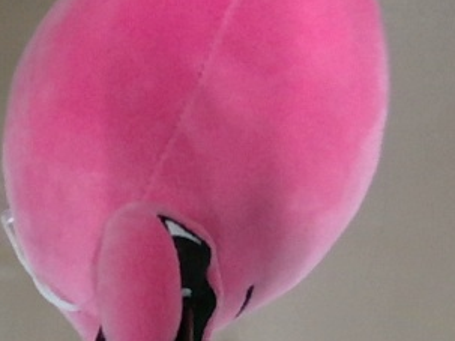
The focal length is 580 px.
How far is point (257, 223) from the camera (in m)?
0.165
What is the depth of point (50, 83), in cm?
17.4
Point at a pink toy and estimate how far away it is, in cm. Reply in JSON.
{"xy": [198, 108], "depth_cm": 16.4}
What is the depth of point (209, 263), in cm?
15.2
